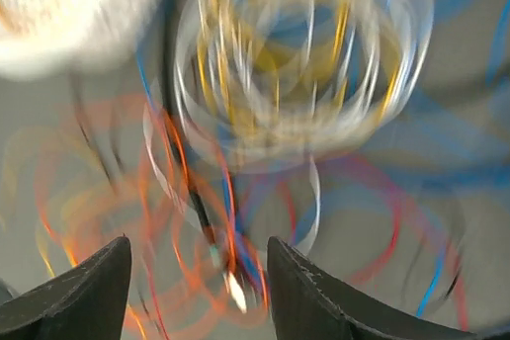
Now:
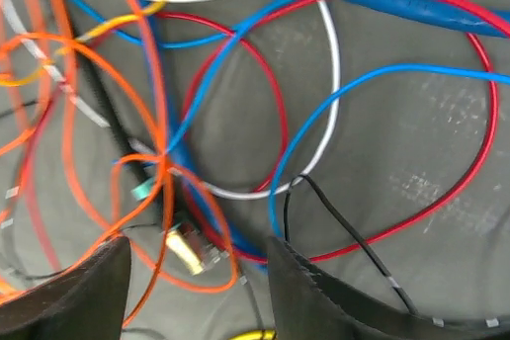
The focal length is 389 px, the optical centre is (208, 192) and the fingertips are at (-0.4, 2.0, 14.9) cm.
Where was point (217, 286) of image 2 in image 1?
[256, 320]
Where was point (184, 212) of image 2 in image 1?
[239, 268]
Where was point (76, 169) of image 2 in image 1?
[176, 241]
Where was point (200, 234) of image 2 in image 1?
[247, 282]
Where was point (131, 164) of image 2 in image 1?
[207, 232]
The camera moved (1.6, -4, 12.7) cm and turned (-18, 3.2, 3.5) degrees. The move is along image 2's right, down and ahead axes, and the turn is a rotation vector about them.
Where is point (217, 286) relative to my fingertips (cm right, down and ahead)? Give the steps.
Same point in image 1: (256, 320)
Lens distortion: small
Corrected for the turn = (256, 320) rotated by (18, -3.2, -3.5) degrees = (236, 191)
Disparity in y = 191 - 286 = -95 px
Pixels from centre = 191 - 192 = -1 px
Depth = (focal length · move down - pixels from centre · move ahead) / disparity = (389 · (-4) - (-1) · 12.7) / (-95) = (-1556 - (-12.7)) / (-95) = -1543.3 / (-95) = 16.2 cm
Right of the camera = (x - centre x) · depth / focal length = (217 - 208) · 16.2 / 389 = 0.4 cm
Down from the camera = (y - centre y) · depth / focal length = (286 - 192) · 16.2 / 389 = 3.9 cm
Offset = (right, down, depth) - fingertips = (0.4, 3.9, 16.2) - (-0.4, 2.0, 14.9) = (0.8, 1.9, 1.3) cm
If I closed now, would that point be between the fingertips? no
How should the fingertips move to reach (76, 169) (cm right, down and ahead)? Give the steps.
Same point in image 1: (176, 241)
Lens distortion: small
Corrected for the turn = (176, 241) rotated by (18, -3.2, -3.5) degrees = (153, 120)
Disparity in x = 153 - 76 = 77 px
Pixels from centre = 153 - 208 = -55 px
Depth = (focal length · move right - pixels from centre · move ahead) / disparity = (389 · 1.6 - (-55) · 12.7) / 77 = (622.4 - (-698.5)) / 77 = 1320.9 / 77 = 17.2 cm
Right of the camera = (x - centre x) · depth / focal length = (76 - 208) · 17.2 / 389 = -5.8 cm
Down from the camera = (y - centre y) · depth / focal length = (169 - 192) · 17.2 / 389 = -1.0 cm
Offset = (right, down, depth) - fingertips = (-5.8, -1.0, 17.2) - (-0.4, 2.0, 14.9) = (-5.4, -3.0, 2.3) cm
If I closed now, would that point be between the fingertips? no
